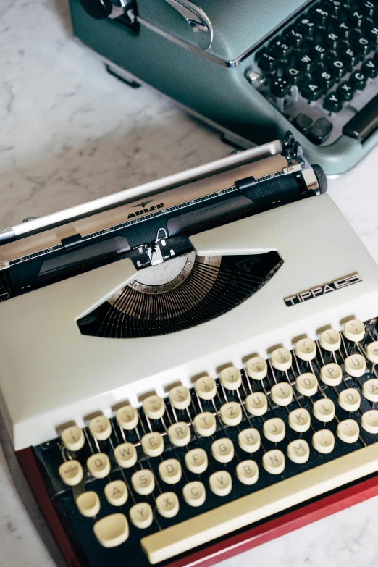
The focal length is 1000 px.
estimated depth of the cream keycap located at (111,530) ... 63.0 centimetres
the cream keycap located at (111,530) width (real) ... 2.2 centimetres
